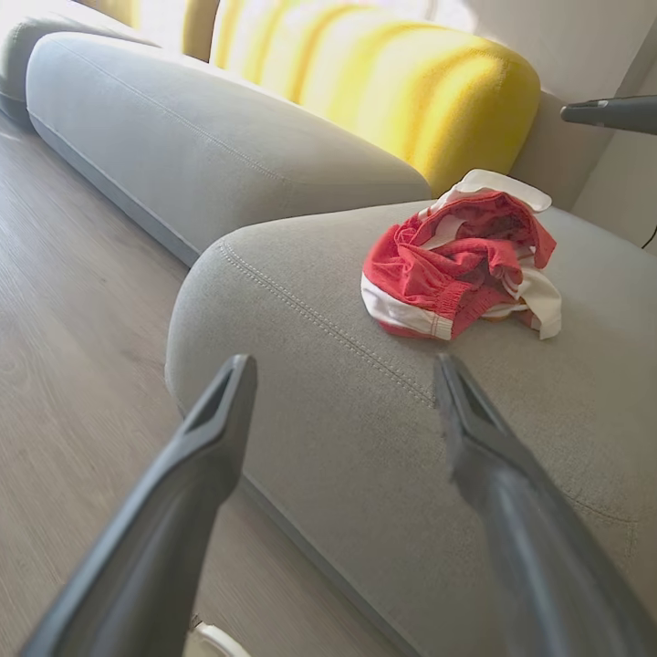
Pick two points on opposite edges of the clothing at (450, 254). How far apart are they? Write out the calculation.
Actual size: about 18.7 cm
Edges: (367, 255), (551, 254)
Size in pixels = sqrt((551 - 367)^2 + (255 - 254)^2) = 184 px
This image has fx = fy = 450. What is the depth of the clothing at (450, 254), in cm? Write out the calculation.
Distance = focal length * actual size / size in pixels = 450 * 18.7 / 184 = 45.7 cm
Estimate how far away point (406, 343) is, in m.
0.413
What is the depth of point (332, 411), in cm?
41.3
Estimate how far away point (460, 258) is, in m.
0.420
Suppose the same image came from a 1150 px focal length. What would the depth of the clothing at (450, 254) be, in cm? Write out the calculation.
Distance = focal length * actual size / size in pixels = 1150 * 18.7 / 184 = 116.9 cm
